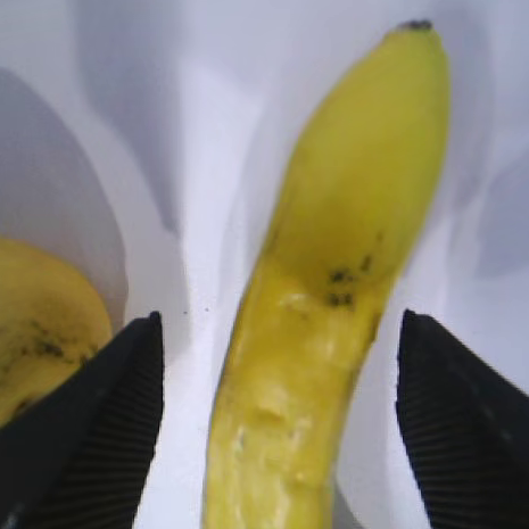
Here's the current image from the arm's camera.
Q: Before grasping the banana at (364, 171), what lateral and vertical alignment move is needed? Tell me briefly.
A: The offset is 1.9 cm to the right and 3.7 cm up.
